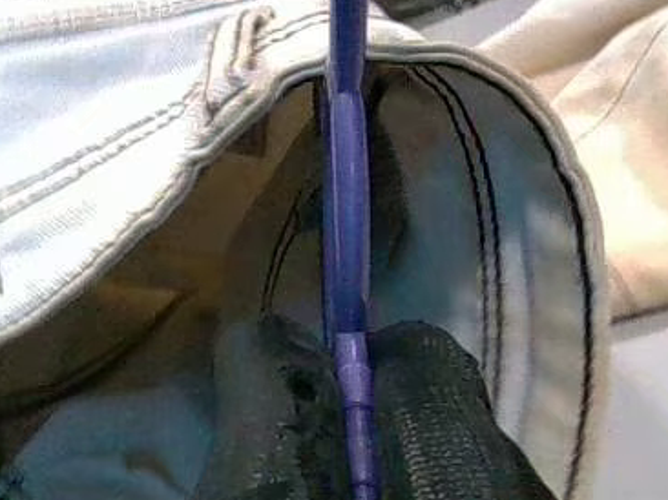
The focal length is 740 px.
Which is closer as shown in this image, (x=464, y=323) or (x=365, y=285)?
(x=365, y=285)

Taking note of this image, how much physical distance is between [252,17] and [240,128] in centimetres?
3.7

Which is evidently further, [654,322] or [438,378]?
[654,322]

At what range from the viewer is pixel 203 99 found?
133 millimetres

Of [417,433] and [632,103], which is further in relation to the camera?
[632,103]

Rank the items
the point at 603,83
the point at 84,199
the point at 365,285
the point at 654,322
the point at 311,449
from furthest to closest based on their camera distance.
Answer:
the point at 603,83 → the point at 654,322 → the point at 84,199 → the point at 365,285 → the point at 311,449

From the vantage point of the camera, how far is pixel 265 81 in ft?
0.38

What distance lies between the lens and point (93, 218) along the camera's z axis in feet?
0.43

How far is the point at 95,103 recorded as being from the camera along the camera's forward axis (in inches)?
6.47

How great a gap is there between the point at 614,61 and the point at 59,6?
24.2 cm

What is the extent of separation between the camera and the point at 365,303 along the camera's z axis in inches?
3.80

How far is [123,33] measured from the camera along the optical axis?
17.4 cm

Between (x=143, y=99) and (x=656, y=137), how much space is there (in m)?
0.21

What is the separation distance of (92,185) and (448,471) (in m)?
0.10

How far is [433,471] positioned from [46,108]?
14.0cm

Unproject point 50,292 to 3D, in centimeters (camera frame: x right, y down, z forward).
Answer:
(-5.0, 0.8, 12.8)

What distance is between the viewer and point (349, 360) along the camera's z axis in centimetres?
8.5

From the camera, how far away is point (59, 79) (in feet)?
0.57

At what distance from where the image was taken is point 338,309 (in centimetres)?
9.5

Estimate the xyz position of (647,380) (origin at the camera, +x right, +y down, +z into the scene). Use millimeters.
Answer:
(90, 38, 215)

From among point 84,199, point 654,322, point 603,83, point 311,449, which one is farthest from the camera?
point 603,83

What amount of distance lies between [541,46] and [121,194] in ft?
0.93

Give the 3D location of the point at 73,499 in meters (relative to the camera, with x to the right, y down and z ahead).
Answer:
(-0.085, 0.082, 0.234)
